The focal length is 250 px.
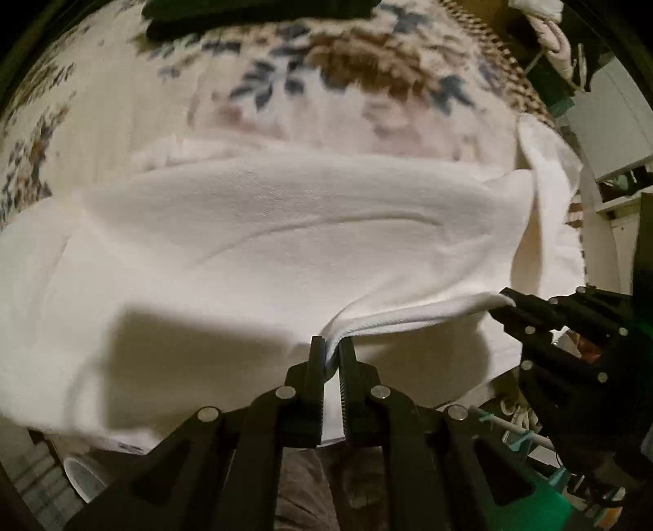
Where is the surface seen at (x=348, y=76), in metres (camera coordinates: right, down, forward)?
(0.018, -0.196, 0.186)

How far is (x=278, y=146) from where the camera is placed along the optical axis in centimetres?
17.0

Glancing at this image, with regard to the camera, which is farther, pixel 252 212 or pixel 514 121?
pixel 514 121

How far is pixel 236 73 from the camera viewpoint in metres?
0.166

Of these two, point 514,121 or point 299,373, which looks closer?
point 299,373

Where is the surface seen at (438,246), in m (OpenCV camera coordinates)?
(0.077, -0.022, 0.166)

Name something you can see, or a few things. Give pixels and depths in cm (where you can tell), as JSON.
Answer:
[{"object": "white pants", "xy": [285, 228], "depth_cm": 14.9}, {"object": "folded jeans", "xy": [261, 12]}, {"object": "white cup-like vessel", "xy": [83, 481]}]

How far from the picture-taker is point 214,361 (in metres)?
0.139

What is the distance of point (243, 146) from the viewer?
16.5 centimetres

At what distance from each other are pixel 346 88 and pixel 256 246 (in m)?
0.174

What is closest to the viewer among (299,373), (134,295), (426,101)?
(299,373)

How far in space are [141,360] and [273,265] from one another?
0.382 ft

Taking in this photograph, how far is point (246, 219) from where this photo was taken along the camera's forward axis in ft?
0.471

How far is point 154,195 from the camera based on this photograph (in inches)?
5.12

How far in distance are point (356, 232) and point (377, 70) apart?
0.194m

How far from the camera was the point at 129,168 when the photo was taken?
146 mm

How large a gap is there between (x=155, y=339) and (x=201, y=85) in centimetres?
22.2

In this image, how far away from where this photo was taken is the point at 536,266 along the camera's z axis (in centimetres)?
19.3
